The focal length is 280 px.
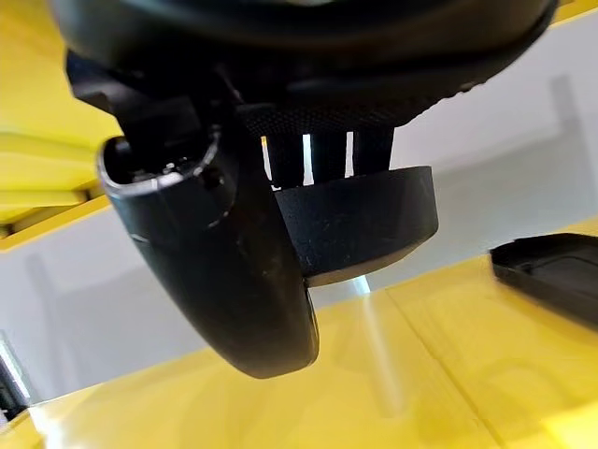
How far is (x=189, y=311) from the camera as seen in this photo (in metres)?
0.063

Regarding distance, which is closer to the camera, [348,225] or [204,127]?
[204,127]

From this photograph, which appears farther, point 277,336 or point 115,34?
point 277,336

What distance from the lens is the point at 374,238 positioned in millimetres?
83

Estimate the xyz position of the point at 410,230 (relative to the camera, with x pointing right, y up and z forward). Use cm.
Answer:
(3.4, 0.1, 8.6)

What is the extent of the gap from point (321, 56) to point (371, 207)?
44 mm

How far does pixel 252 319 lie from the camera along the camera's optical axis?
64mm

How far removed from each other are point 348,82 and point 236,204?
0.104 ft

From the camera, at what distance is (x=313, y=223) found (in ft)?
0.268

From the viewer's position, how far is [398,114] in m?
0.066

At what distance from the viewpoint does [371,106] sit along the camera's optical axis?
0.202ft

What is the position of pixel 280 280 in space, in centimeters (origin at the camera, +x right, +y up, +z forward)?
(-0.4, -1.0, 6.3)

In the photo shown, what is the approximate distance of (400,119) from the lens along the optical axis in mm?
69

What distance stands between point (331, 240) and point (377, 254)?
1.4cm

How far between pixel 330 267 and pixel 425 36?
0.181 feet

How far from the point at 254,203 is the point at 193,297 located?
2.4 centimetres

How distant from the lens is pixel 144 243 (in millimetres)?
56

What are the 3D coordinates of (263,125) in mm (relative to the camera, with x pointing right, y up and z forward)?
(-8, 24, 62)

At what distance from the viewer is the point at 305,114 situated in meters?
0.061

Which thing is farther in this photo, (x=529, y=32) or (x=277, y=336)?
(x=277, y=336)

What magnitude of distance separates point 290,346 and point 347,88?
59 millimetres
